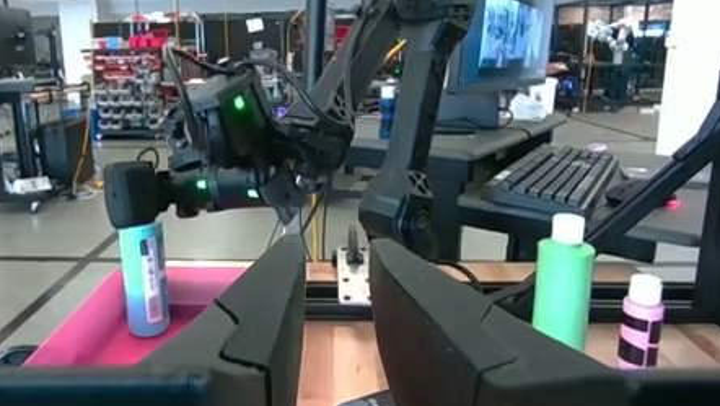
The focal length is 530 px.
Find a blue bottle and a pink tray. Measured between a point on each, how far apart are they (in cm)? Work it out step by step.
Blue bottle: at (142, 250), depth ≈ 58.8 cm
Pink tray: at (92, 339), depth ≈ 56.9 cm
Offset across the image ≈ 10.7 cm
Depth offset = 58.8 - 56.9 = 1.9 cm
Distance = √(offset across the image² + depth offset²) = √(10.7² + 1.9²) = 10.9 cm
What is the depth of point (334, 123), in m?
0.518
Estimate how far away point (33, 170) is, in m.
4.107
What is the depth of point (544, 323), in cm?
51.7
